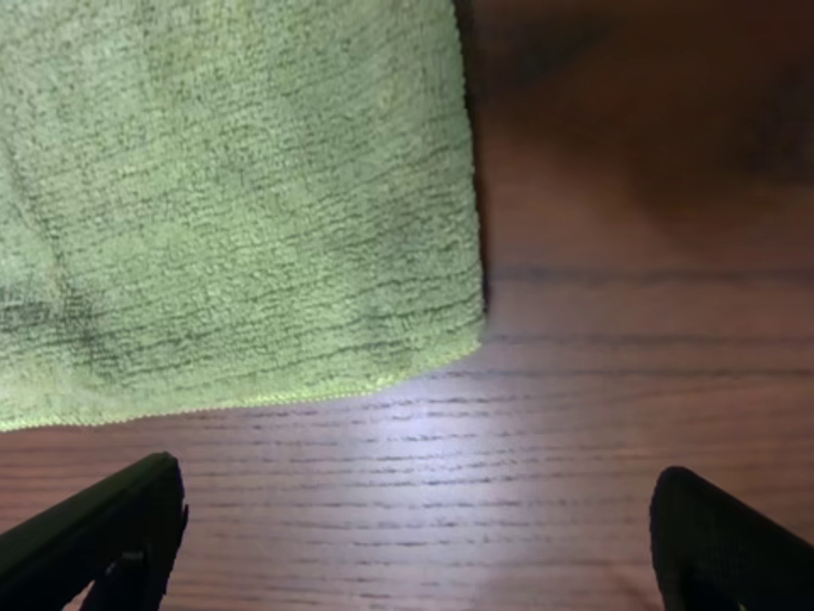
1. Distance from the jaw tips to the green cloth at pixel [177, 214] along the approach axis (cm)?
approx. 8.7 cm
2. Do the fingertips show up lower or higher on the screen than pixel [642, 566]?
higher
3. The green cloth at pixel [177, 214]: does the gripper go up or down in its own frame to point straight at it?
up
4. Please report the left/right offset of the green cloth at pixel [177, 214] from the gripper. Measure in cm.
7.1 cm to the left
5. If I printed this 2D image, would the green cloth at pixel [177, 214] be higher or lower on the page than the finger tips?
higher
